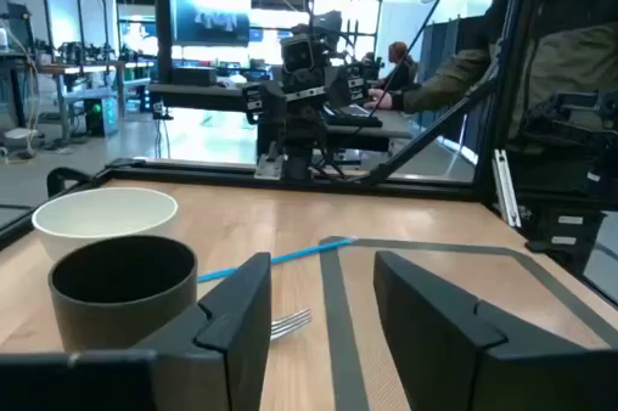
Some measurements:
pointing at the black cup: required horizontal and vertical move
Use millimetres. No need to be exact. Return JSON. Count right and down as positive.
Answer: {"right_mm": -114, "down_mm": 83}
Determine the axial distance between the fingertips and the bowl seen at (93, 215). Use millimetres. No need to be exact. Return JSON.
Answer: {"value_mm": 320}
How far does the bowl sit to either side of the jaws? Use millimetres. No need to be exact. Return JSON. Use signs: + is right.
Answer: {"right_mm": -232}
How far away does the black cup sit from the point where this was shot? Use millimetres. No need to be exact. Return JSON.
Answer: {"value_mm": 252}
